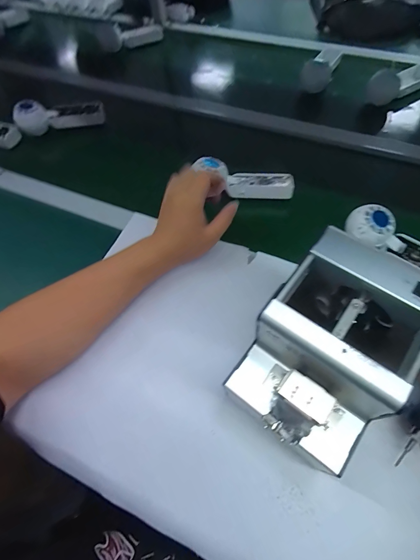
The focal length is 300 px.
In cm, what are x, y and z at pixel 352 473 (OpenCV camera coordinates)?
(14.9, 20.2, 30.1)

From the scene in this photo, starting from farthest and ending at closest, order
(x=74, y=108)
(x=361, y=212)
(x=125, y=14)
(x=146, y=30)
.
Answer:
(x=125, y=14)
(x=146, y=30)
(x=74, y=108)
(x=361, y=212)

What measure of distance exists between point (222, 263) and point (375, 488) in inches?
12.50

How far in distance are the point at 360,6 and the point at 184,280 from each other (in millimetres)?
968

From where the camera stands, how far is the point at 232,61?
105.7cm

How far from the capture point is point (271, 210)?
522 millimetres

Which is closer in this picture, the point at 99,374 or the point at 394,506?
the point at 394,506

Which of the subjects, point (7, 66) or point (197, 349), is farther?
point (7, 66)

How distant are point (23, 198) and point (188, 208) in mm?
385

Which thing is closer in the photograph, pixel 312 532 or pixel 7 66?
pixel 312 532

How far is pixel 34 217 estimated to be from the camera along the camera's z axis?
2.057 ft

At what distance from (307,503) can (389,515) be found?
7.8 cm

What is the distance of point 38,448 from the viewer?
1.181 feet

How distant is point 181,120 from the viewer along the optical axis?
75.3 cm

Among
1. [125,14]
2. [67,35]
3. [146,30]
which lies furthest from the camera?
[67,35]

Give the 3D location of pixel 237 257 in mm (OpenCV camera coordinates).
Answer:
(41, -33, 444)

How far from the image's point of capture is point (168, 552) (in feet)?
1.191

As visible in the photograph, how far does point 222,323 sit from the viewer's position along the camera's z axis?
0.423 metres

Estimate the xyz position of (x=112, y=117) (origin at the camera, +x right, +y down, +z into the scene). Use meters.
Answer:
(-0.216, -0.364, 0.690)

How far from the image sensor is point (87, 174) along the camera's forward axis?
2.676 feet

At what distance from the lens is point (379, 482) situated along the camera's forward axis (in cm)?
29.3

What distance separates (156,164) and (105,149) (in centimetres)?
14.4

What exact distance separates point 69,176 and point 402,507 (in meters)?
0.907
